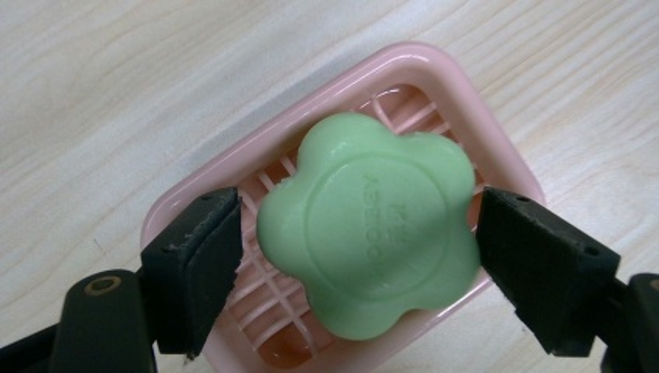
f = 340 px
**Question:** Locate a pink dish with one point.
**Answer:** (x=435, y=80)

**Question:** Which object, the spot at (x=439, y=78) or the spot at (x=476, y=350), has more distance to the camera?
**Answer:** The spot at (x=476, y=350) lies farther out.

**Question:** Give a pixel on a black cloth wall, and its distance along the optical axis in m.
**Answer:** This image doesn't seem to have a black cloth wall in it.

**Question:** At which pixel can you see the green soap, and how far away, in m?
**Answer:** (x=369, y=237), 0.089 m

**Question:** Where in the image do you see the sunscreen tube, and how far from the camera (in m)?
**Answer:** I can't see the sunscreen tube here.

